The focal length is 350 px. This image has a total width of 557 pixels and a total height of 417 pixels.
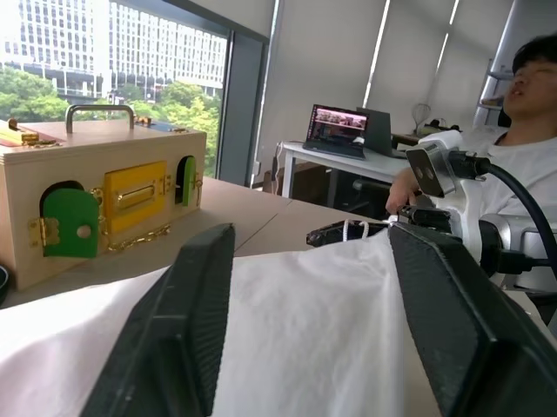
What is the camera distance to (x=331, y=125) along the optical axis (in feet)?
3.849

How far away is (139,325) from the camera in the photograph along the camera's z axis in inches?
2.43

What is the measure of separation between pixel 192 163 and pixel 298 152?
2.158 feet

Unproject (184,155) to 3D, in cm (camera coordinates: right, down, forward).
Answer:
(-13.7, -8.4, 49.4)

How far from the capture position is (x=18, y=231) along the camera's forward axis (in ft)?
0.997

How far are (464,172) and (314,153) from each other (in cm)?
90.0

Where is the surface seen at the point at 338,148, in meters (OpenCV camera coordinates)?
(0.202, -0.221, 1.183)

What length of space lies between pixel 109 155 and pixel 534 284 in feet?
1.352

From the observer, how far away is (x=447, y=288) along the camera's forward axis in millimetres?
68

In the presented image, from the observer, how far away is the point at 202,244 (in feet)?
0.261

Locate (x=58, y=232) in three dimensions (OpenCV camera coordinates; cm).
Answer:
(-21.5, 1.9, 33.2)

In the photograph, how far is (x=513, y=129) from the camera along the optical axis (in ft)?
2.928

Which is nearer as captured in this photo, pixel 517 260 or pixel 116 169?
pixel 517 260

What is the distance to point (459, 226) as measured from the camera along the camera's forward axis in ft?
0.804

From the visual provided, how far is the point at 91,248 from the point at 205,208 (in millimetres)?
270

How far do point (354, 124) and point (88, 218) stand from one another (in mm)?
990

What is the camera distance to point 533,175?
0.851 m

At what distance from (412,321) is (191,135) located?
1.517 feet

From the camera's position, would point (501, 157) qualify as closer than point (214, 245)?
No

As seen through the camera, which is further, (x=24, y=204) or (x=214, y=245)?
(x=24, y=204)

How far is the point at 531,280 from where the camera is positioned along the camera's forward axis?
0.261 metres

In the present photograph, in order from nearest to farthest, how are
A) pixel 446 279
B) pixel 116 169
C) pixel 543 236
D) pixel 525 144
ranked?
pixel 446 279
pixel 543 236
pixel 116 169
pixel 525 144

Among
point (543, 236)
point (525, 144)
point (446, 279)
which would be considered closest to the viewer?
point (446, 279)
